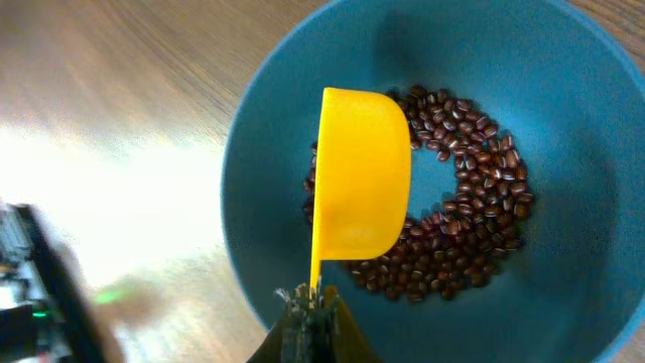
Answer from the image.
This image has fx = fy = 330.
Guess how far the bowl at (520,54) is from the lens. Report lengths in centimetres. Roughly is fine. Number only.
13
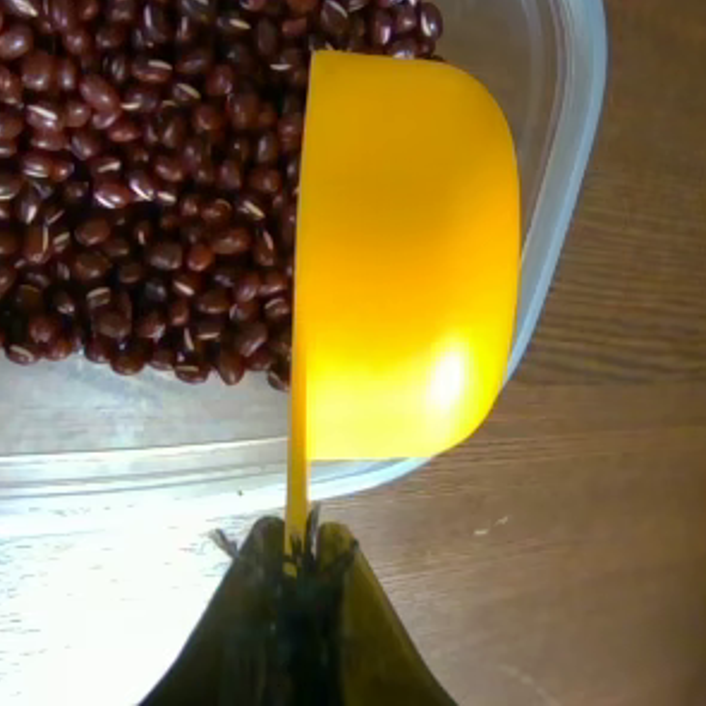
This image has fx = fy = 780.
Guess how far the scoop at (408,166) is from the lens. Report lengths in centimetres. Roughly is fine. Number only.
10
